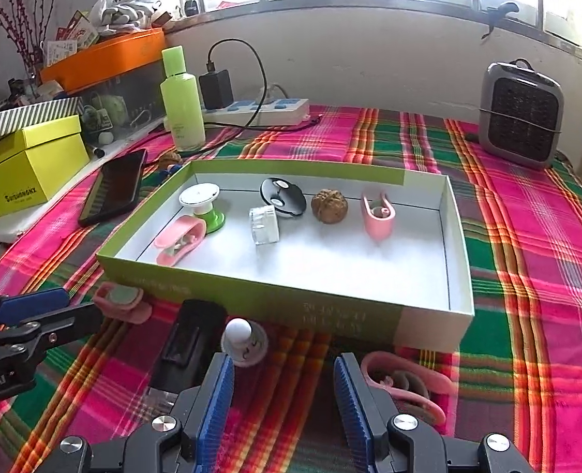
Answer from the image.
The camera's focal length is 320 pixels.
### Could you estimate how far the walnut seen at column 328, row 205 is from the camera? (in centimetres) Round it. Say it as you would aloud.
twenty-four centimetres

### Could you estimate how far the spot at column 469, row 378 is from the camera? (in centimetres) Round it. Say it as you would aloud.
fourteen centimetres

### Could you estimate how far the green-edged tray seen at column 457, row 246 is from the camera? (in centimetres) Round it. Say it as you would aloud.
nineteen centimetres

### Could you estimate how far the spot at column 501, row 389 is from the camera? (in centimetres) Round it. Say it as you would aloud.
thirteen centimetres

### Could you estimate how far the spot at column 342, row 67 is from the camera? (in centimetres) Round it. Say it as you would aloud.
fifty-six centimetres

